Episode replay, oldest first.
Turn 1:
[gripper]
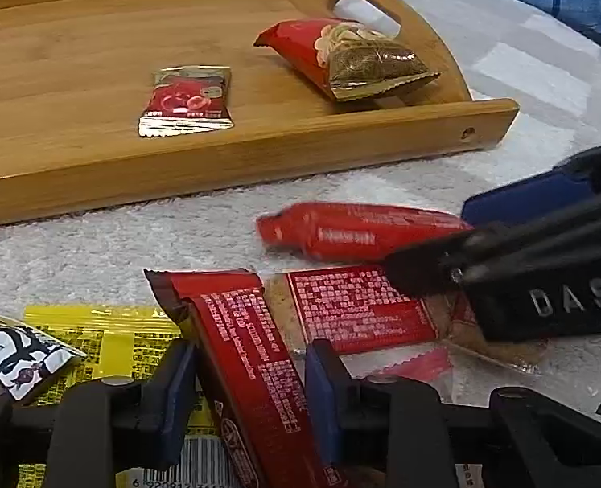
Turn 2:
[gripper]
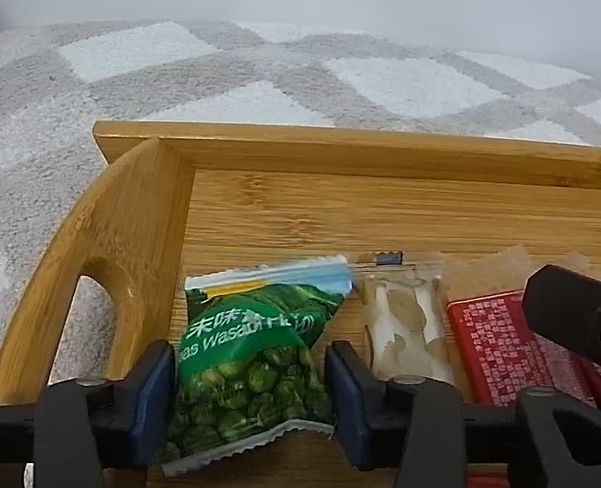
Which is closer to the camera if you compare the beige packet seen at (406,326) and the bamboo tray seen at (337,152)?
The beige packet.
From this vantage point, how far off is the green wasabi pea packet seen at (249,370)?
~15 cm.
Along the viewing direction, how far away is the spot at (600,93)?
~38 cm.
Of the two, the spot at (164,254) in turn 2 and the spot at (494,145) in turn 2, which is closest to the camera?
The spot at (164,254) in turn 2.
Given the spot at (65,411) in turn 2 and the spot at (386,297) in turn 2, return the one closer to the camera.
The spot at (65,411) in turn 2.
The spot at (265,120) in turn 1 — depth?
~28 cm.
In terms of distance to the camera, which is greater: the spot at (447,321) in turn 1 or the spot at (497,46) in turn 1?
The spot at (497,46) in turn 1.
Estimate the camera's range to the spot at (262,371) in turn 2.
~15 cm.
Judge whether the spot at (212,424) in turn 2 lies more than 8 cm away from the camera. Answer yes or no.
Yes.
